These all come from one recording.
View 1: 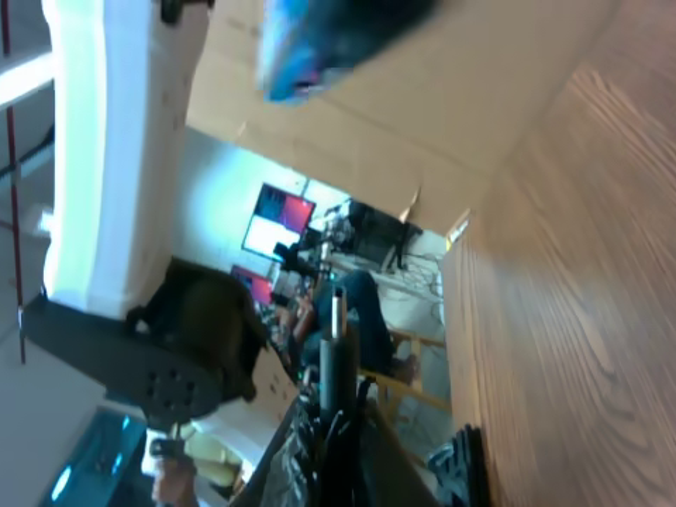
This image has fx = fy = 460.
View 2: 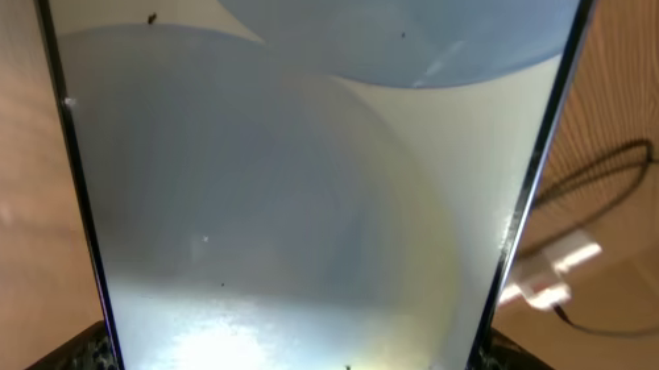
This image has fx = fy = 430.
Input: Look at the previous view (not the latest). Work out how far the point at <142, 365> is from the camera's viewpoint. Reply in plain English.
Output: 27.0 centimetres or so.
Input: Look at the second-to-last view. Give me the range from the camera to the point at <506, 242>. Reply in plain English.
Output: The camera is 65.0 centimetres from the point at <506, 242>.
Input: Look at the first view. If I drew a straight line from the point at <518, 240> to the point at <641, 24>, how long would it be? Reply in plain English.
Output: My estimate is 29.8 centimetres.
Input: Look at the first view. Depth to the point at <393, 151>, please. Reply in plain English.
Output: 79.7 centimetres, roughly.
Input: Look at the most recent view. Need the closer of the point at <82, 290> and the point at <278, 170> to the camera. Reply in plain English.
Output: The point at <278, 170>, it seems.
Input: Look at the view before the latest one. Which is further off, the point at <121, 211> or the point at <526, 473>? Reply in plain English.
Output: the point at <526, 473>
